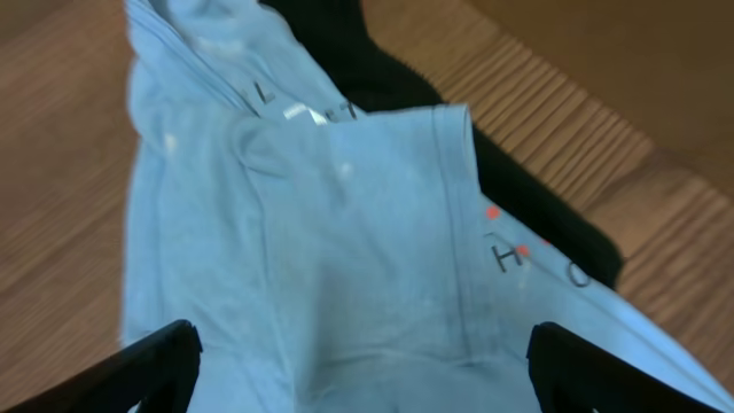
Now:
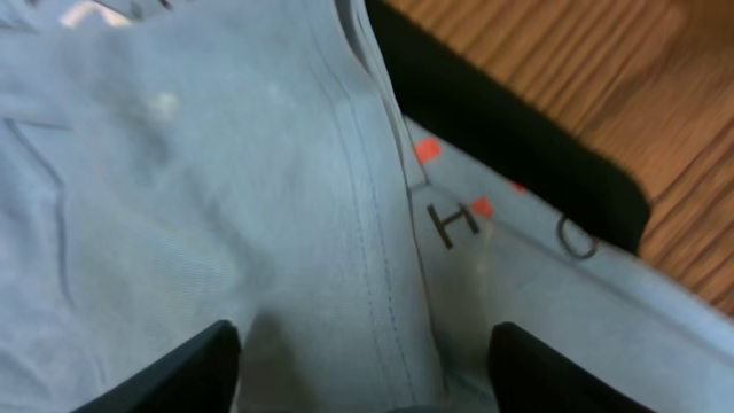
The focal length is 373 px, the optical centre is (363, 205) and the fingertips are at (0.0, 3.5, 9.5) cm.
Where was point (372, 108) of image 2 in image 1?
[469, 189]
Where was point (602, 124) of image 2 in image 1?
[597, 207]
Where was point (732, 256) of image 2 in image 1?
[674, 299]
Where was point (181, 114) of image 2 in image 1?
[355, 177]
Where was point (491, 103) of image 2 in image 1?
[528, 188]
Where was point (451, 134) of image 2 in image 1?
[507, 205]
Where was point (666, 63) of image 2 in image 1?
[640, 173]
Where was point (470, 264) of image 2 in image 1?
[516, 283]
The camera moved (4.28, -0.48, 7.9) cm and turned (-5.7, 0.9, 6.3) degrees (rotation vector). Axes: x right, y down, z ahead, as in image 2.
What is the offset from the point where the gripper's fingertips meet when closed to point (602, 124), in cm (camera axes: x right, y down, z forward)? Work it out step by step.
Match in image 1: (597, 207)
Lens distortion: small
Corrected for the turn = (597, 207) rotated by (5.7, -0.9, -6.3) degrees = (587, 145)
Parallax in y = 145 - 124 = 21 px
Pixels from centre = 145 - 205 = -60 px
Depth = (focal length · move down - pixels from centre · move ahead) / parallax = (373 · (-0.48) - (-60) · 7.9) / 21 = (-179.04 - (-474)) / 21 = 294.96 / 21 = 14.0 cm
Right of the camera = (x - centre x) · depth / focal length = (602 - 363) · 14.0 / 373 = 9.0 cm
Down from the camera = (y - centre y) · depth / focal length = (124 - 205) · 14.0 / 373 = -3.0 cm
From the fingertips = (right, down, depth) - fingertips = (9.0, -3.0, 14.0) - (0.0, 3.5, 9.5) = (9.0, -6.5, 4.5) cm
Between the fingers? no
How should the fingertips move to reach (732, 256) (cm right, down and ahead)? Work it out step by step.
Match in image 1: (674, 299)
Lens distortion: small
Corrected for the turn = (674, 299) rotated by (5.7, -0.9, -6.3) degrees = (666, 226)
Parallax in x = 666 - 732 = -66 px
Pixels from centre = 666 - 363 = 303 px
Depth = (focal length · move right - pixels from centre · move ahead) / parallax = (373 · 4.28 - 303 · 7.9) / (-66) = (1596.44 - 2393.7) / (-66) = -797.26 / (-66) = 12.1 cm
Right of the camera = (x - centre x) · depth / focal length = (732 - 363) · 12.1 / 373 = 12.0 cm
Down from the camera = (y - centre y) · depth / focal length = (256 - 205) · 12.1 / 373 = 1.7 cm
From the fingertips = (right, down, depth) - fingertips = (12.0, 1.7, 12.1) - (0.0, 3.5, 9.5) = (12.0, -1.8, 2.6) cm
Between the fingers? no
